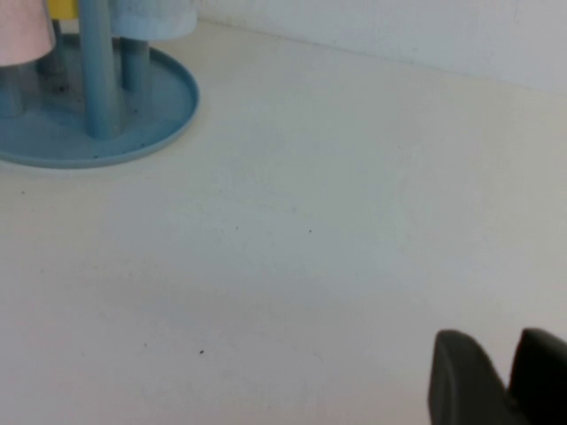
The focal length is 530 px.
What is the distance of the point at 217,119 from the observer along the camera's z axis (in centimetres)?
39.4

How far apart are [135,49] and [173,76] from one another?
0.044 m

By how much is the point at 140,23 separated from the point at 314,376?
0.266 m

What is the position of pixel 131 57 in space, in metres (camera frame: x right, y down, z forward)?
(-0.109, -0.121, 0.404)

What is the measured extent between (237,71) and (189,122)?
9.8 cm

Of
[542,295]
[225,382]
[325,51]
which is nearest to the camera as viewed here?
[225,382]

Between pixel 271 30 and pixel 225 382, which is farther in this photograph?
pixel 271 30

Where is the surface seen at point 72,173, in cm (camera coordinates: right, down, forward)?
(-12.3, -2.7, 32.4)

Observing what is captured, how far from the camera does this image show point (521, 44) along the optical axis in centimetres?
50.8

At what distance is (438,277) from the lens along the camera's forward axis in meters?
0.326

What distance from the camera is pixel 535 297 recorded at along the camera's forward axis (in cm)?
33.0

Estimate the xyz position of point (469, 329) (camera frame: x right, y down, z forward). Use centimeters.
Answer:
(10.9, 6.2, 30.1)

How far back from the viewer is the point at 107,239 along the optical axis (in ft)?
0.963

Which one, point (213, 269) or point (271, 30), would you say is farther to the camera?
point (271, 30)

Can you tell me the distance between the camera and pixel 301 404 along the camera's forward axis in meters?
0.250

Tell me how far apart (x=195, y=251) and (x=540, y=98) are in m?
0.403

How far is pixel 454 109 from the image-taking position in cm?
47.7

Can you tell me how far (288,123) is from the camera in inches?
16.09

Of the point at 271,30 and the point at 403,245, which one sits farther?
the point at 271,30

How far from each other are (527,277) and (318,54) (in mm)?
278

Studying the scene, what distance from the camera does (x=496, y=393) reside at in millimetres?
88

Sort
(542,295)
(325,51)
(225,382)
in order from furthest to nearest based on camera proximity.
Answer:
(325,51)
(542,295)
(225,382)

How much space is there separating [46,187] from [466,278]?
0.842 ft
